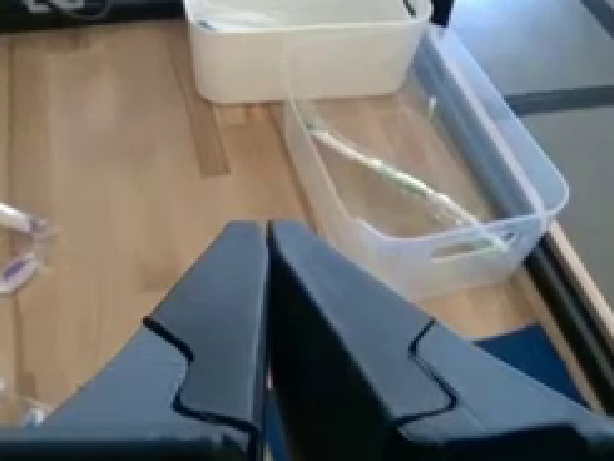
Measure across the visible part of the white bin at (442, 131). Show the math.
Real span: about 22.5 cm
Edges: (318, 41), (499, 281)
Span in the image = sqrt((499 - 318)^2 + (281 - 41)^2) = 301 px
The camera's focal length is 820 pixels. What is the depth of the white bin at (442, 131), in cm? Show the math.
Depth = focal length * real span / span in the image = 820 * 22.5 / 301 = 61.3 cm
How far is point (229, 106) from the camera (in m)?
0.678
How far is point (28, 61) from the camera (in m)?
0.717
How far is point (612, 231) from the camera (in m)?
1.654
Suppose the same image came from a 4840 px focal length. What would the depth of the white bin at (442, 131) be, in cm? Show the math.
Depth = focal length * real span / span in the image = 4840 * 22.5 / 301 = 361.8 cm
